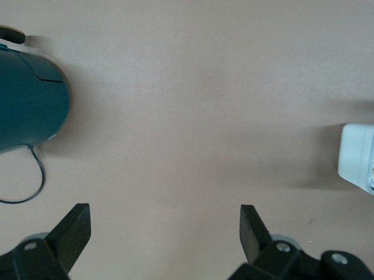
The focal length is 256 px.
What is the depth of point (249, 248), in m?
0.13
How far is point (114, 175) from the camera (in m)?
0.67
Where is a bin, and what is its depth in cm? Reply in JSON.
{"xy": [361, 161], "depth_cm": 55.6}
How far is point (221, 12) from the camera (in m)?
0.62
